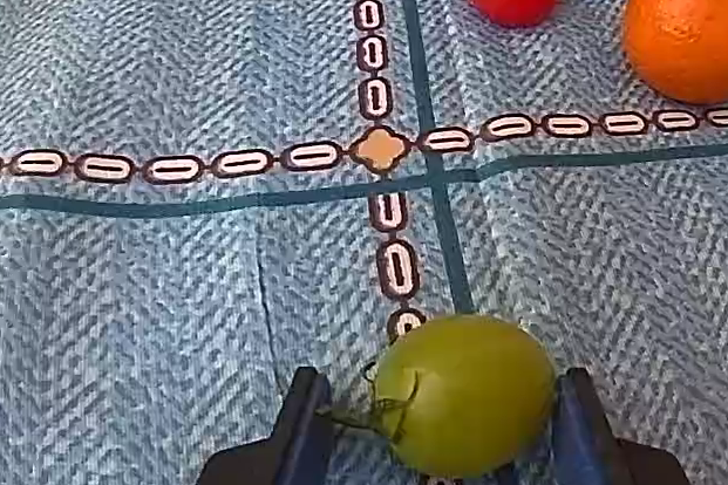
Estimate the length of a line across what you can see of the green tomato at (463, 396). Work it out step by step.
Actual size ≈ 2.7 cm
Opposite edges: (463, 315), (463, 477)
Size in pixels = 477 - 315 = 162 px
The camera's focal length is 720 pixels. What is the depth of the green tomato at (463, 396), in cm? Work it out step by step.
Depth = focal length * actual size / size in pixels = 720 * 2.7 / 162 = 12.0 cm
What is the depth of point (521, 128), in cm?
17.0
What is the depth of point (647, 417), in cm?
13.1
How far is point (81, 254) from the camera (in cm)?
13.8
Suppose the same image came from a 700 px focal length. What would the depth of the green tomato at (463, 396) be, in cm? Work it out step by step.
Depth = focal length * actual size / size in pixels = 700 * 2.7 / 162 = 11.7 cm
